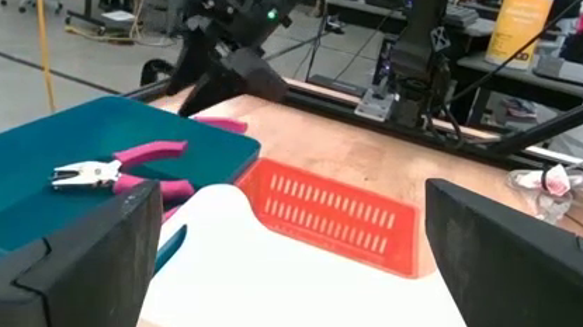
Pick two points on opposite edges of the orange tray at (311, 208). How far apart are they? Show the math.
Actual size ≈ 17.0 cm
Edges: (236, 182), (416, 244)
Apparent size = √((416 − 236)² + (244 − 182)²) = 190 px
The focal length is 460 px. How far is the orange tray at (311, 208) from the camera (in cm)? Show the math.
Distance = focal length × actual size ÷ apparent size = 460 × 17.0 ÷ 190 = 41.2 cm
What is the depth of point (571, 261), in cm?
6.5
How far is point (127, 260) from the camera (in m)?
0.083
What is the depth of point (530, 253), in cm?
7.1
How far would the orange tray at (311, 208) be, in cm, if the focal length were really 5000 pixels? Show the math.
Distance = focal length × actual size ÷ apparent size = 5000 × 17.0 ÷ 190 = 447.4 cm
